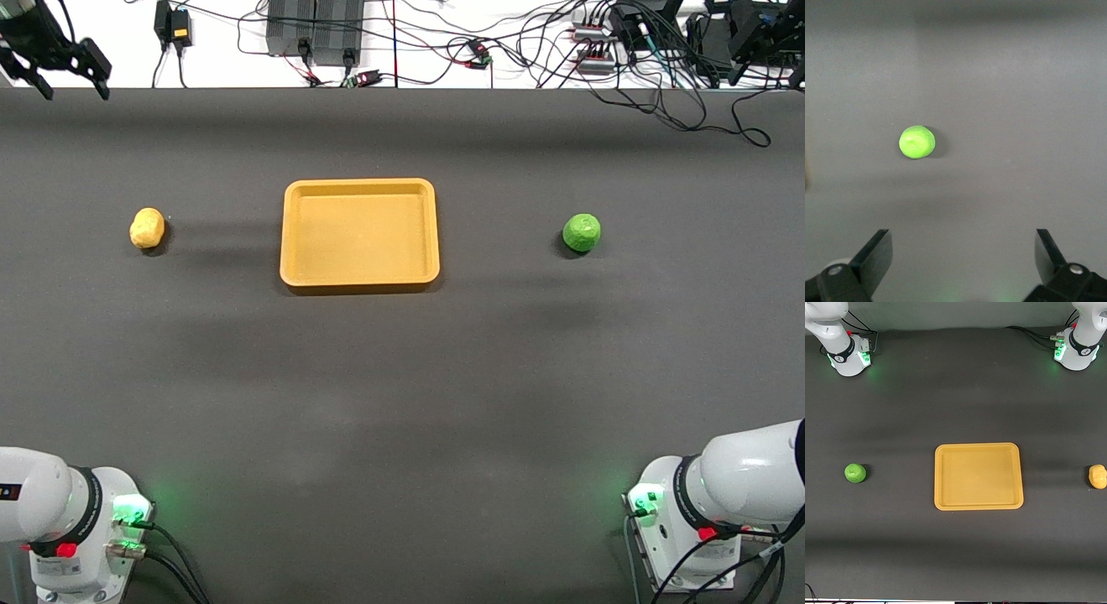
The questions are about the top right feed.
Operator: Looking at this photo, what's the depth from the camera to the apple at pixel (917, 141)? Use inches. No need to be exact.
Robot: 21 in
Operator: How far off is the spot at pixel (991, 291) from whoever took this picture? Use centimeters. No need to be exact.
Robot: 66 cm
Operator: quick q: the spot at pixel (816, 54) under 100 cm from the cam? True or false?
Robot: true
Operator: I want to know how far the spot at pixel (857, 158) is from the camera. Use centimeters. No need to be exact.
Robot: 62 cm
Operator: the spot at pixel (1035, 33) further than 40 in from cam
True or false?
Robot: false
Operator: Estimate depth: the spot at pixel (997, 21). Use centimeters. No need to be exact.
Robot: 53 cm
